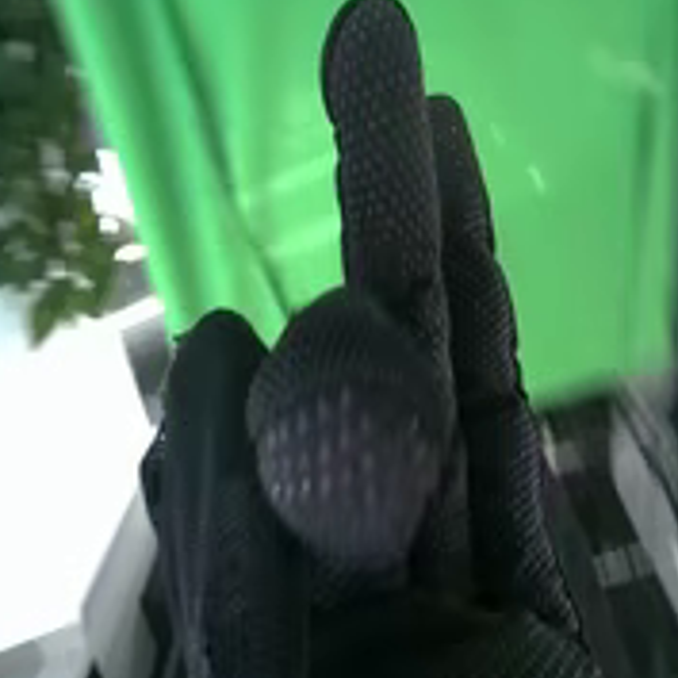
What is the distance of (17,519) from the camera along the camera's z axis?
266.3 centimetres

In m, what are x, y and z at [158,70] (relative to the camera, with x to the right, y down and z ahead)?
(-0.510, -0.430, 1.291)

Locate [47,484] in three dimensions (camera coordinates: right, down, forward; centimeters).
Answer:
(-173.2, 49.2, 270.9)

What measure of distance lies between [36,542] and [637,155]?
3260 mm

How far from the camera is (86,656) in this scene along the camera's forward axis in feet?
9.086

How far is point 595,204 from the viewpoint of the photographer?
1.302 metres

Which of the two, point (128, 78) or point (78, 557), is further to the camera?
point (78, 557)

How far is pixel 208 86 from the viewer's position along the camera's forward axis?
128.2cm

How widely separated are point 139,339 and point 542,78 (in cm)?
273.2

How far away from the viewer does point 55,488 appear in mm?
2733

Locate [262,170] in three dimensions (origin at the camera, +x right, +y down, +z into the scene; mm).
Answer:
(-224, -282, 1323)

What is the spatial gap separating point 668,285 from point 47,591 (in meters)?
3.371

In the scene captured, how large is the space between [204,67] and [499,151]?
34.28 inches

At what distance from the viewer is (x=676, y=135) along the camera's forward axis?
1235mm

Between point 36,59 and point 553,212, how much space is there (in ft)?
8.375

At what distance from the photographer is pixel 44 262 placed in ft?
8.474

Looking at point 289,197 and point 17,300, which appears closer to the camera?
point 289,197

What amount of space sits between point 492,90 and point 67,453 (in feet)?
8.877

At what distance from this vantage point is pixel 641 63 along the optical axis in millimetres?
1200

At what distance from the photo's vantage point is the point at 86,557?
9.384ft

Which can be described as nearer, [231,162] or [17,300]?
[231,162]
